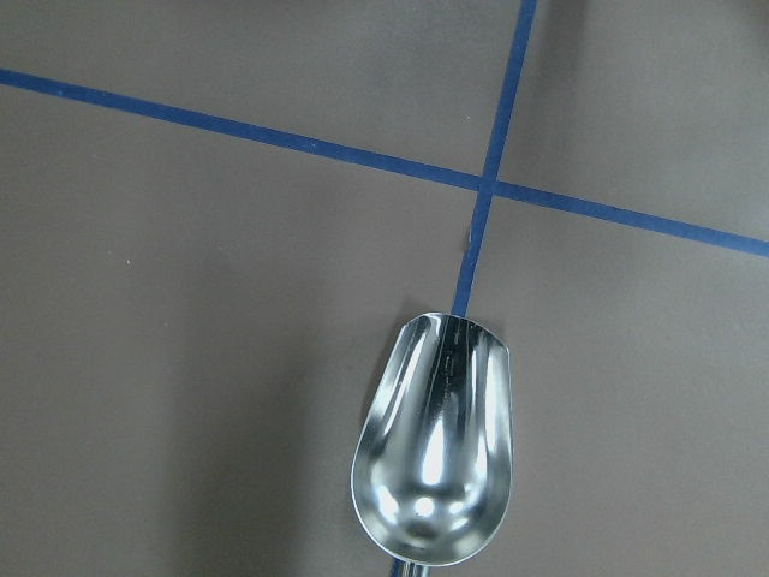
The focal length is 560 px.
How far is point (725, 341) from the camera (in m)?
0.377
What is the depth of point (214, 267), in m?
0.367
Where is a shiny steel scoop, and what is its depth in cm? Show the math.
Pixel: (434, 456)
Endpoints: (358, 444), (511, 444)
Span in the image = 511 - 358 = 153 px
Physical span ≈ 9.7 cm
Depth = focal length · physical span / span in the image = 560 · 9.7 / 153 = 35.5 cm
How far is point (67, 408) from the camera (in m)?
0.365
